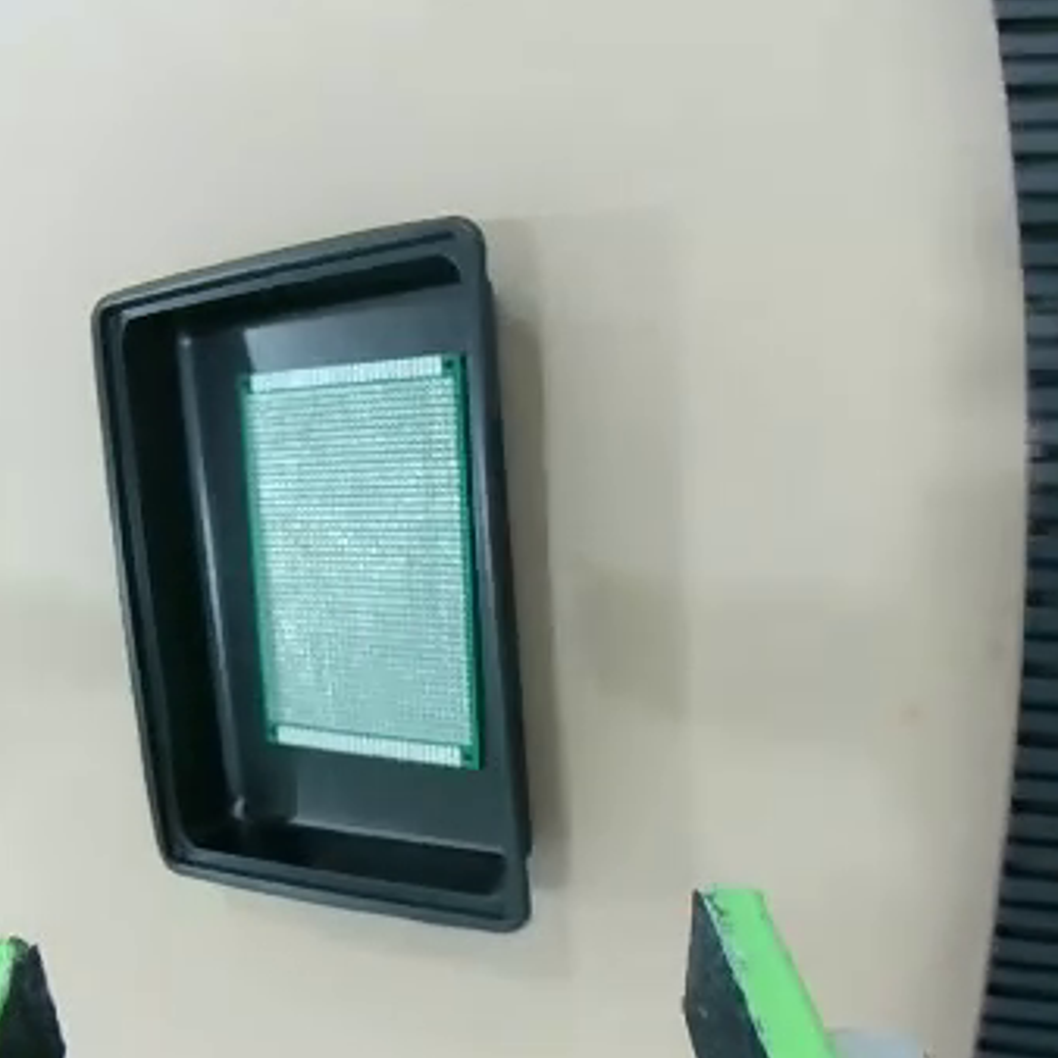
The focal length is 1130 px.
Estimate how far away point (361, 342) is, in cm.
32.5
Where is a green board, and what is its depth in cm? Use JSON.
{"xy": [355, 449], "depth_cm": 33.4}
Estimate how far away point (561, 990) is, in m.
0.34
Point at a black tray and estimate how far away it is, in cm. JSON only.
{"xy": [320, 824], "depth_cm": 36.7}
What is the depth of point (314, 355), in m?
0.34
